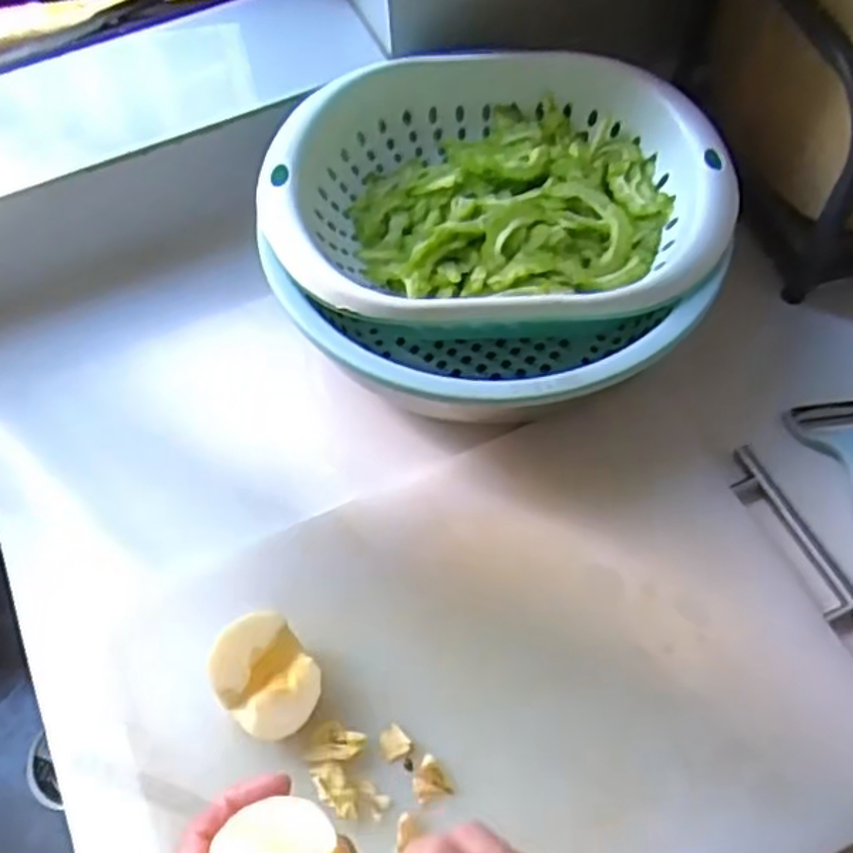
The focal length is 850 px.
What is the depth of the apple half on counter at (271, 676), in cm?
47.9
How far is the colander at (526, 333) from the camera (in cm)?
59.6
